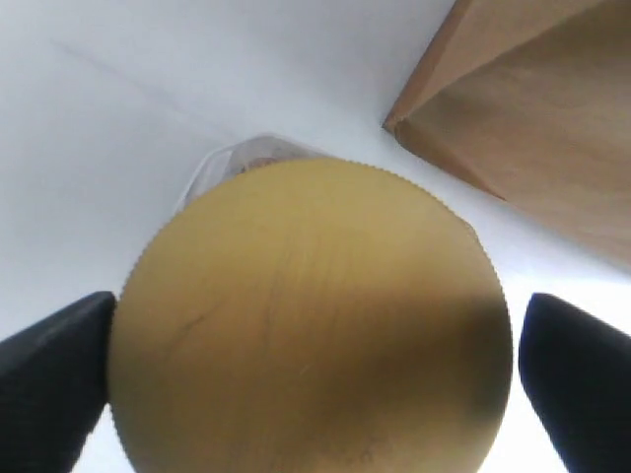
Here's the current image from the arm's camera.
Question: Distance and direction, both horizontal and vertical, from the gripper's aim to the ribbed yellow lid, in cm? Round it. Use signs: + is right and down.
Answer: (+0, -1)

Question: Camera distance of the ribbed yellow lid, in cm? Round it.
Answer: 11

